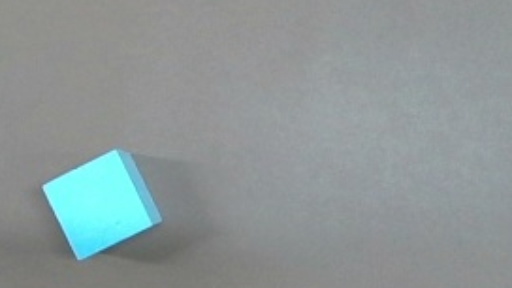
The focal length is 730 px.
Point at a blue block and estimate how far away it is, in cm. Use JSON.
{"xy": [100, 200], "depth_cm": 50.6}
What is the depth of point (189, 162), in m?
0.563
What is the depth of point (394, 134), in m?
0.554
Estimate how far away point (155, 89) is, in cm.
55.9
